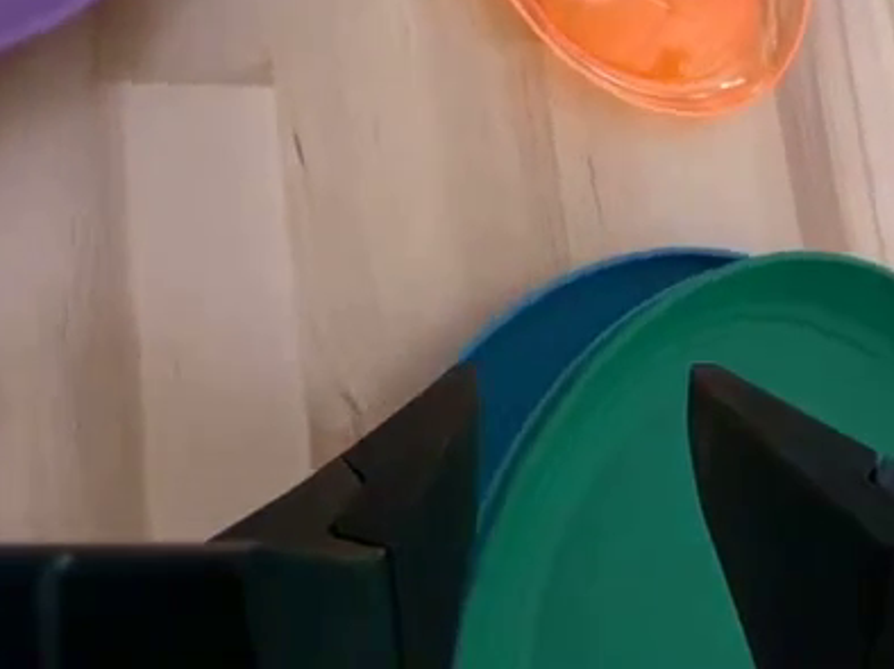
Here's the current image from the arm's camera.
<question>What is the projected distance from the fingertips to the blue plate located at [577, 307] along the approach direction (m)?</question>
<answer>Something like 0.126 metres.</answer>
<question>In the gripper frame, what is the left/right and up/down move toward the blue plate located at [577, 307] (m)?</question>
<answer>It's 0.005 metres right and 0.042 metres down.</answer>
